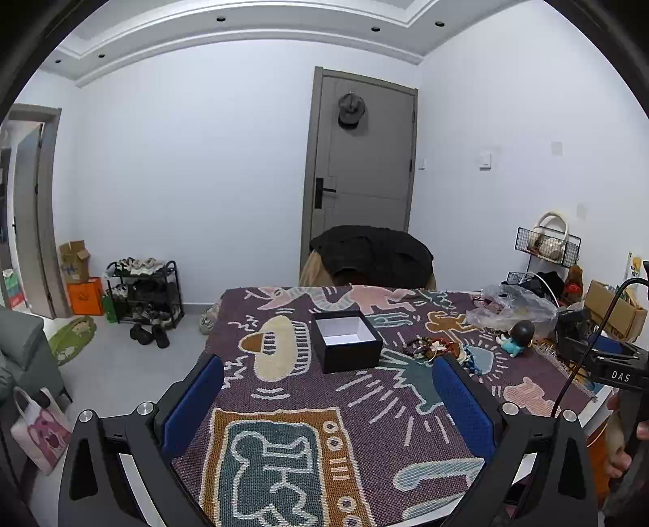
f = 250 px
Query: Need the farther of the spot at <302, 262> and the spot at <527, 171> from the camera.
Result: the spot at <302, 262>
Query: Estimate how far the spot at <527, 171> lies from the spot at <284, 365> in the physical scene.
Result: approximately 4 feet
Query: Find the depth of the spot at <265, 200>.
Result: approximately 6 feet
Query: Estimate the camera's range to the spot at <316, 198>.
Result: approximately 6 feet
